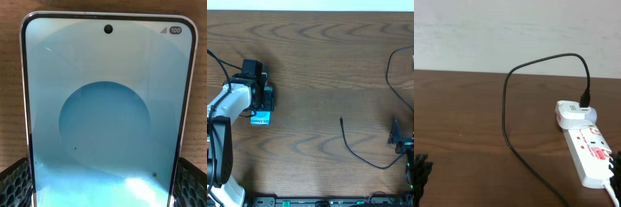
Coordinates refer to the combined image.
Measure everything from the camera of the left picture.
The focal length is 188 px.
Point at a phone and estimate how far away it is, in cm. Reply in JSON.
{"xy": [104, 103], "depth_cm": 7.9}
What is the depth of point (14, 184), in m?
0.079
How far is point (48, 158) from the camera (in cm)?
8.6
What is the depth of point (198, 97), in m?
0.087
